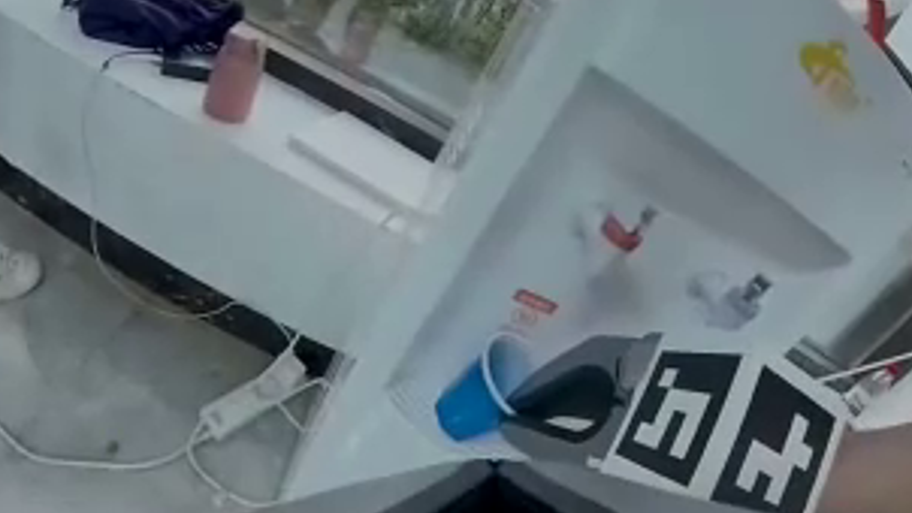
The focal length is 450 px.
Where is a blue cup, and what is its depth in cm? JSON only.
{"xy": [472, 405], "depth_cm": 32.4}
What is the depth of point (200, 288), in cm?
73.8
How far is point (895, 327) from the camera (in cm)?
113.8
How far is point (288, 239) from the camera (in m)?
0.67
